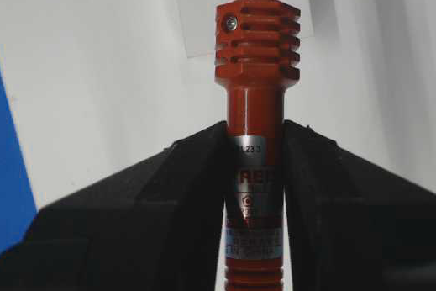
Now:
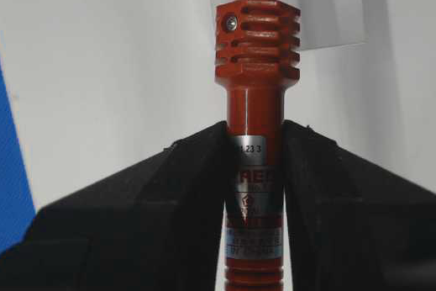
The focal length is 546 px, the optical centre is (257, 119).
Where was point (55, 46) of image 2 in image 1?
[49, 53]
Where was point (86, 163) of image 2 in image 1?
[79, 157]
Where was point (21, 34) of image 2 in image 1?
[18, 43]
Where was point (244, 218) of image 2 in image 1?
moved
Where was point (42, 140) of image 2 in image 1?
[39, 138]
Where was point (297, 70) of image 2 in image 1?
on the gripper
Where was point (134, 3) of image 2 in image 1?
[118, 12]
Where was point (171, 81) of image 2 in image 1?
[153, 80]
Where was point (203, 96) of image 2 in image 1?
[182, 92]
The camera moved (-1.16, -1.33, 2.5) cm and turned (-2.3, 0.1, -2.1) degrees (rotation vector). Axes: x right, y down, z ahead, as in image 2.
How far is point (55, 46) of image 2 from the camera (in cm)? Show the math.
Same point in image 1: (49, 53)
Lens distortion: small
Corrected for the turn = (49, 53) rotated by (2.3, -0.1, 2.1) degrees = (50, 23)
Parallax in y = 23 - 46 = -23 px
Pixels from centre = 23 - 119 = -96 px
Depth = (focal length * move down - pixels from centre * move ahead) / parallax = (546 * (-1.33) - (-96) * 2.5) / (-23) = (-726.18 - (-240)) / (-23) = -486.18 / (-23) = 21.1 cm
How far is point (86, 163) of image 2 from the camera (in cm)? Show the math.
Same point in image 1: (79, 157)
Lens distortion: small
Corrected for the turn = (79, 157) rotated by (2.3, -0.1, 2.1) degrees = (77, 128)
Parallax in y = 128 - 163 = -35 px
Pixels from centre = 128 - 119 = 9 px
Depth = (focal length * move down - pixels from centre * move ahead) / parallax = (546 * (-1.33) - 9 * 2.5) / (-35) = (-726.18 - 22.5) / (-35) = -748.68 / (-35) = 21.4 cm
